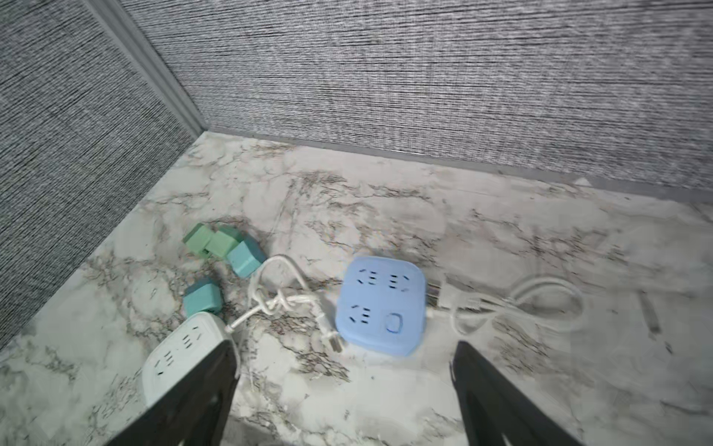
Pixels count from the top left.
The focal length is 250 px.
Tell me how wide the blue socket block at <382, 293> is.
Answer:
Close to 10.0 cm.
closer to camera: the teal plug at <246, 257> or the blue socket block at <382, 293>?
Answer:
Pretty sure it's the blue socket block.
